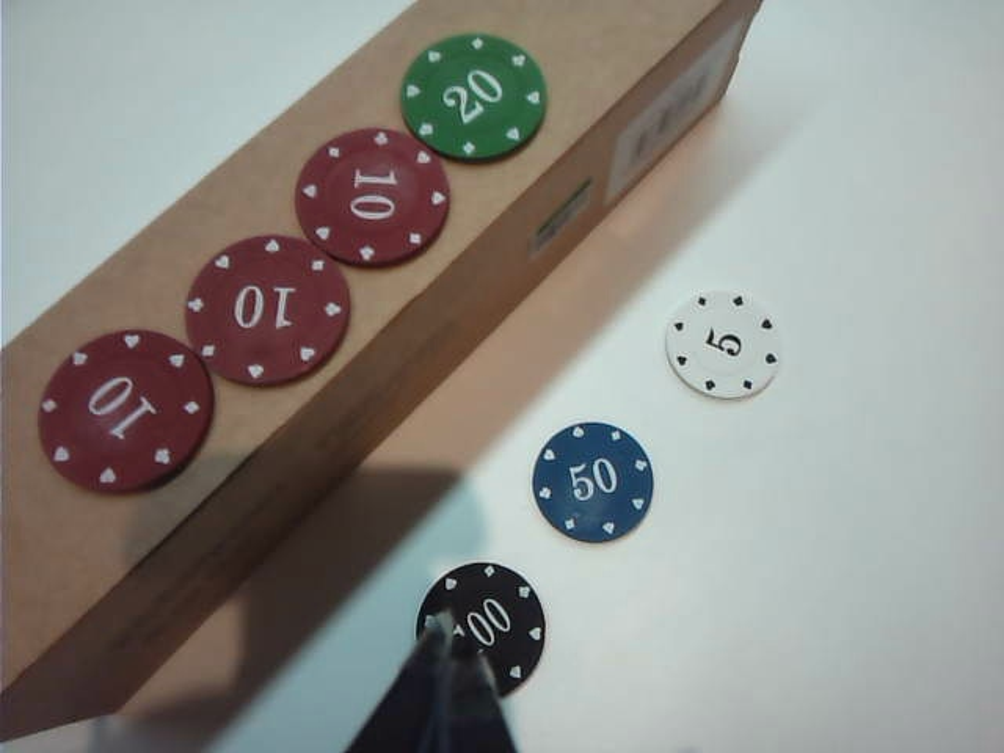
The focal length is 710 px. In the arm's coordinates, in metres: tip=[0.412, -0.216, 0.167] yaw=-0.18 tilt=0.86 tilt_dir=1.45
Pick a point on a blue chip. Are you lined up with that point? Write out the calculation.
Blue chip: at (595, 482)
Spot straight below the gripper: (506, 650)
Error right in the image ≈ 0.027 m
Error up in the image ≈ 0.051 m
Image right, in the arm's axes = (cos(yaw), sin(yaw)) = (cos(-0.18), sin(-0.18)) = (0.984, -0.179)
Image up, in the arm's axes = (-sin(yaw), cos(yaw)) = (0.179, 0.984)
Move = error right × image right + error up × image up = 0.027 × (0.984, -0.179) + 0.051 × (0.179, 0.984) = (0.036, 0.045) m
Target = tip + move = (0.412, -0.216) + (0.036, 0.045) = (0.448, -0.171) m
Length of the move = √(0.036² + 0.045²) = 0.058 m
Lined up (within 0.02 m)? 0.058 ≥ 0.02, so no
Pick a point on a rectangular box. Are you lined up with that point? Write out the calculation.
Rectangular box: at (363, 400)
Spot straight below the gripper: (506, 650)
Error right in the image ≈ -0.038 m
Error up in the image ≈ 0.062 m
Image right, in the arm's axes = (cos(yaw), sin(yaw)) = (cos(-0.18), sin(-0.18)) = (0.984, -0.179)
Image up, in the arm's axes = (-sin(yaw), cos(yaw)) = (0.179, 0.984)
Move = error right × image right + error up × image up = -0.038 × (0.984, -0.179) + 0.062 × (0.179, 0.984) = (-0.026, 0.068) m
Target = tip + move = (0.412, -0.216) + (-0.026, 0.068) = (0.386, -0.148) m
Length of the move = √((-0.026)² + 0.068²) = 0.073 m
Lined up (within 0.02 m)? 0.073 ≥ 0.02, so no
